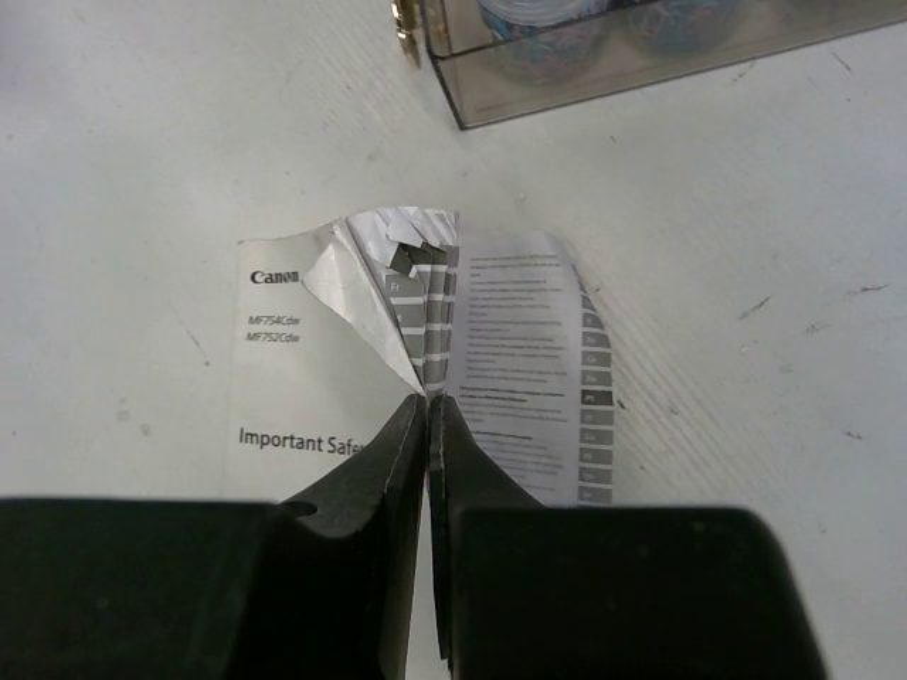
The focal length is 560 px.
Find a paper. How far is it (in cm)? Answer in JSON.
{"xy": [373, 308], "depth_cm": 14.2}
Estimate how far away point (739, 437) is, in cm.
23.0
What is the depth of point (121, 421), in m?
0.29
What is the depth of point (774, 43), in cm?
22.9
